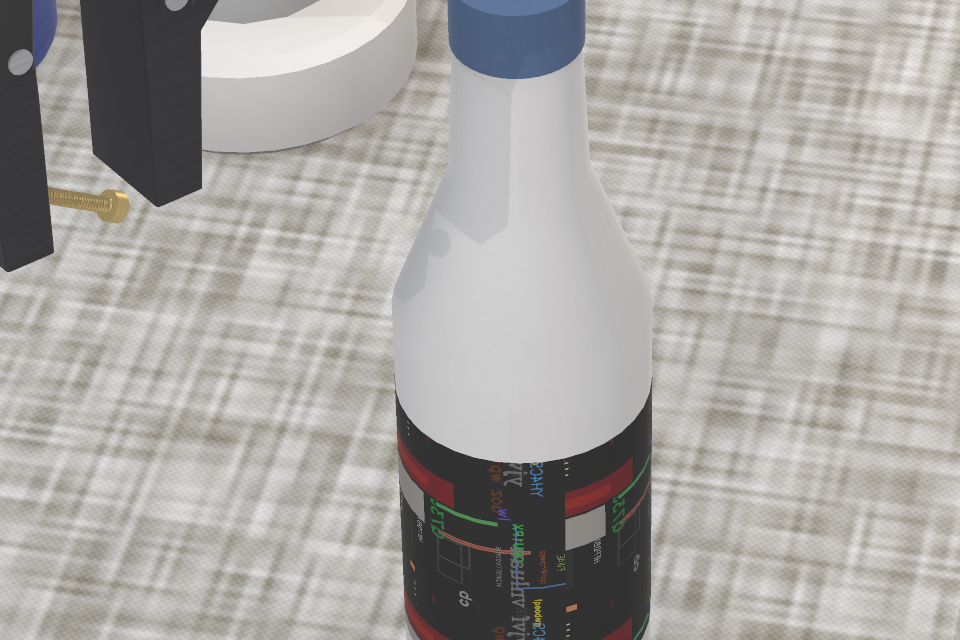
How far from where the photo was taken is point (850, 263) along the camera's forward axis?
1.233m

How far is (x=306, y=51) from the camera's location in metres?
1.256

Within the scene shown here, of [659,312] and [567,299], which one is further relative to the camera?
[659,312]

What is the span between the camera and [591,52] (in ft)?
4.297

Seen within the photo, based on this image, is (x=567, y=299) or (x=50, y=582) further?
(x=50, y=582)

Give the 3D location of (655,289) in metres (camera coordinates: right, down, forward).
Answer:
(0.049, -0.009, 1.227)

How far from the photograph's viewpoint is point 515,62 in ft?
3.109

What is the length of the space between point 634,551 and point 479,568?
0.039 meters

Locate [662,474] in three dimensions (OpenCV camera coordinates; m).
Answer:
(0.049, 0.041, 1.169)

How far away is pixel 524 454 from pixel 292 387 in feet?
0.676

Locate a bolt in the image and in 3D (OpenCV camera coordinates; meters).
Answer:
(103, 204), at (-0.065, -0.020, 0.763)

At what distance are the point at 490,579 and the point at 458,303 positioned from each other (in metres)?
0.078

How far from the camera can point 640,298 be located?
1.002 metres

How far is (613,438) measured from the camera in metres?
1.010

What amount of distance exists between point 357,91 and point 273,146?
0.095 ft

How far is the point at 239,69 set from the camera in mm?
1253

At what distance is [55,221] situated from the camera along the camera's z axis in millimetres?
1255

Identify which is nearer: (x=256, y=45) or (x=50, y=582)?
(x=50, y=582)
